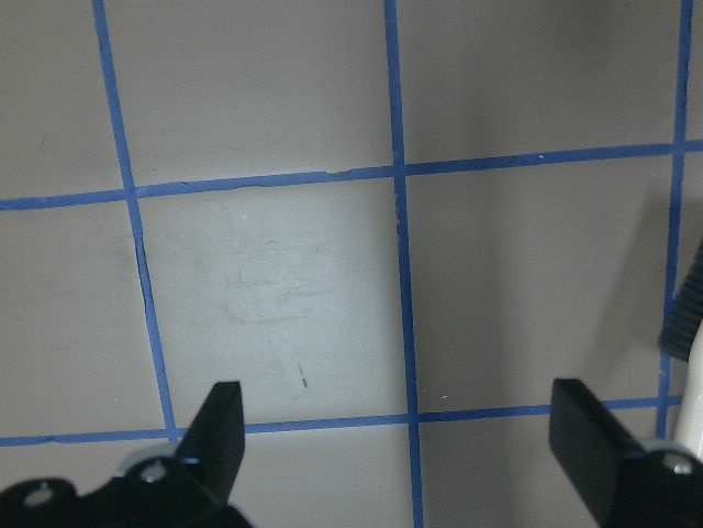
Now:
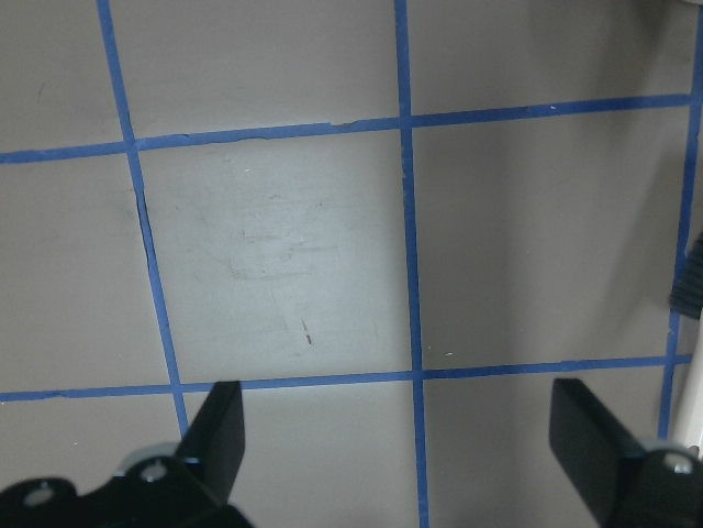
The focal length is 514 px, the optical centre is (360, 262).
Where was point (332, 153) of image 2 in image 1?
[328, 200]
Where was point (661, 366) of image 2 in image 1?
[654, 408]
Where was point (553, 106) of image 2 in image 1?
[541, 155]
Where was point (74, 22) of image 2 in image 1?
[78, 76]
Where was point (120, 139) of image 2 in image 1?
[120, 186]
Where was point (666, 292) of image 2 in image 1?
[656, 334]
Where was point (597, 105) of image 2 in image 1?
[583, 154]
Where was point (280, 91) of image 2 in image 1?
[278, 142]
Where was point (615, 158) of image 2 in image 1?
[602, 205]
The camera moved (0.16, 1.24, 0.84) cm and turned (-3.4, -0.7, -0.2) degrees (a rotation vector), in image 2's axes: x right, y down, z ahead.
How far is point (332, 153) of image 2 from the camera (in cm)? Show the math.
Match in image 1: (328, 200)
Lens distortion: small
With the camera's turn undone = (328, 200) rotated by (3.4, 0.7, 0.2) degrees = (334, 169)
Disparity in y = 169 - 153 = 16 px
Pixels from centre = 169 - 262 = -93 px
Depth = (focal length * move down - pixels from centre * move ahead) / disparity = (514 * 1.24 - (-93) * 0.84) / 16 = (637.36 - (-78.12)) / 16 = 715.48 / 16 = 44.7 cm
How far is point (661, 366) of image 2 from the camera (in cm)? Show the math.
Match in image 1: (654, 408)
Lens distortion: small
With the camera's turn undone = (654, 408) rotated by (3.4, 0.7, 0.2) degrees = (657, 377)
Disparity in y = 377 - 366 = 11 px
Pixels from centre = 377 - 262 = 115 px
Depth = (focal length * move down - pixels from centre * move ahead) / disparity = (514 * 1.24 - 115 * 0.84) / 11 = (637.36 - 96.6) / 11 = 540.76 / 11 = 49.2 cm
